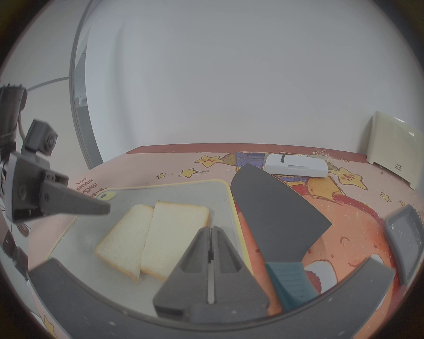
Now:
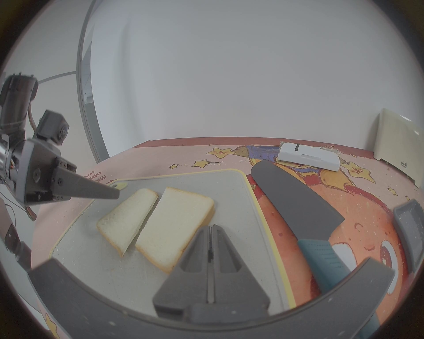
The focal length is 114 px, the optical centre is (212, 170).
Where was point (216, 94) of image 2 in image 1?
[207, 101]
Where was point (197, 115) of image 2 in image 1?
[188, 121]
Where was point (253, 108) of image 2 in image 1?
[243, 115]
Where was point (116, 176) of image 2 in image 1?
[107, 185]
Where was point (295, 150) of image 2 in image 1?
[281, 161]
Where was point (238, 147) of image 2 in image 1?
[227, 154]
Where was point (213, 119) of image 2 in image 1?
[204, 125]
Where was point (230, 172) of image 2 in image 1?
[215, 183]
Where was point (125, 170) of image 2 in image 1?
[115, 179]
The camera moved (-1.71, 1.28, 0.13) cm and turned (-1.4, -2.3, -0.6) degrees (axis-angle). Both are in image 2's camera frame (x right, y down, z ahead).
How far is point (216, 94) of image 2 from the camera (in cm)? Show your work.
Same point in image 1: (207, 101)
Lens distortion: too large to triangulate
Depth ≈ 35.5 cm
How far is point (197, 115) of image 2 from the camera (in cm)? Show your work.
Same point in image 1: (188, 121)
Lens distortion: small
Without the rotation = (188, 121) rotated by (1.4, 2.3, 0.6) degrees = (193, 118)
Parallax in x = 193 − 197 = -4 px, too small to triangulate
Depth ≈ 42.0 cm
